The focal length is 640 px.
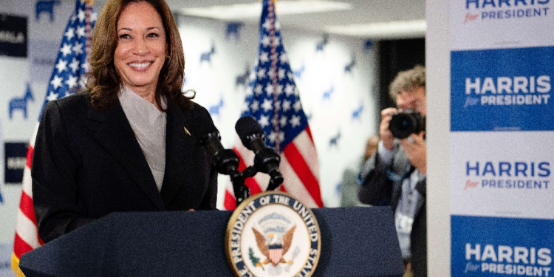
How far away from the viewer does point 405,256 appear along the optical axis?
8.89ft

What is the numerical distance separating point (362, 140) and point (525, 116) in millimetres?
6122

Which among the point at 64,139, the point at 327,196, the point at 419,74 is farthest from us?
the point at 327,196

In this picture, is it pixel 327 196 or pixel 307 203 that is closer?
pixel 307 203

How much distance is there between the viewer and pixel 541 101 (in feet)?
7.00

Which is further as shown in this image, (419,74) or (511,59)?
(419,74)

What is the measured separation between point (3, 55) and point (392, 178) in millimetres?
3402

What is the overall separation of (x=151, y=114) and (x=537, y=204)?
1408mm

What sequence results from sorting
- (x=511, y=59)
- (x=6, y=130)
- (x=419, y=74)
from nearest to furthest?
(x=511, y=59) → (x=419, y=74) → (x=6, y=130)

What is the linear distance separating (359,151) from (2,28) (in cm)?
473

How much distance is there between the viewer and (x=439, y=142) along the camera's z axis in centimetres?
230

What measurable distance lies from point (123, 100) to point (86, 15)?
185 cm

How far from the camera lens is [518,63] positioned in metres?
2.17

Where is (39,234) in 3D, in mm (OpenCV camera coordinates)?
(-443, 179, 1185)

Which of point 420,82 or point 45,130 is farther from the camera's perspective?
point 420,82

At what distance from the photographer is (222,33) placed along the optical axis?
6.45 m

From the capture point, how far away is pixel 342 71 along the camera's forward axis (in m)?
8.03

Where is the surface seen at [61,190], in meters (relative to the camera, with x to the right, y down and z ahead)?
(-0.41, 0.10, 1.22)

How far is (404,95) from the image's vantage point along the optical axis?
2885mm

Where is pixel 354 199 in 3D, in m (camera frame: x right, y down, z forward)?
(0.98, 0.76, 7.97)

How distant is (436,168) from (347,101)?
5.80 meters

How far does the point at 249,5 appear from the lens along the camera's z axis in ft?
19.0

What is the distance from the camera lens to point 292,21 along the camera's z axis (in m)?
6.88
